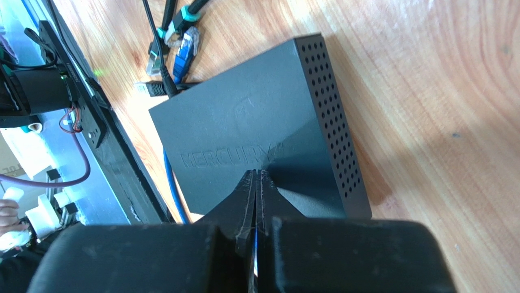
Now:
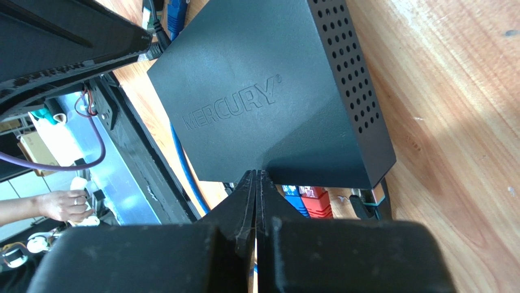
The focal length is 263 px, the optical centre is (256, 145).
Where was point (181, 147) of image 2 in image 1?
[173, 176]
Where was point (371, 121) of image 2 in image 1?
[354, 185]
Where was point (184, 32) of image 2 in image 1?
[196, 88]
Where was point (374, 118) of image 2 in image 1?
[356, 183]
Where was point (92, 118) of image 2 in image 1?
[76, 134]
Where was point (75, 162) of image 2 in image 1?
[47, 172]
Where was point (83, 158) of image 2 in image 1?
[56, 169]
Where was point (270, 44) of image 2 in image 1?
[275, 120]
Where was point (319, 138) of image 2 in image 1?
[311, 198]
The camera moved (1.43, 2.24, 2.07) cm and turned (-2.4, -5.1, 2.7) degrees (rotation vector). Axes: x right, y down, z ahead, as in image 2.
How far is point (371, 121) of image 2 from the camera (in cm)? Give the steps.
In image 1: (354, 185)
Lens distortion: small
With the camera's turn undone = (354, 185) rotated by (2.4, 5.1, -2.7) degrees = (383, 170)
Parallax in y = 170 - 121 = 49 px
Pixels from centre = 170 - 145 = 25 px
Depth = (focal length × move down - pixels from centre × move ahead) / parallax = (263 × 2.24 - 25 × 2.07) / 49 = (589.12 - 51.75) / 49 = 537.37 / 49 = 11.0 cm
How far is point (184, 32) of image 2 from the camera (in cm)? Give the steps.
In image 1: (196, 88)
Lens distortion: small
With the camera's turn undone = (196, 88) rotated by (2.4, 5.1, -2.7) degrees = (217, 80)
Parallax in y = 80 - 32 = 48 px
Pixels from centre = 80 - 145 = -65 px
Depth = (focal length × move down - pixels from centre × move ahead) / parallax = (263 × 2.24 - (-65) × 2.07) / 48 = (589.12 - (-134.55)) / 48 = 723.67 / 48 = 15.1 cm
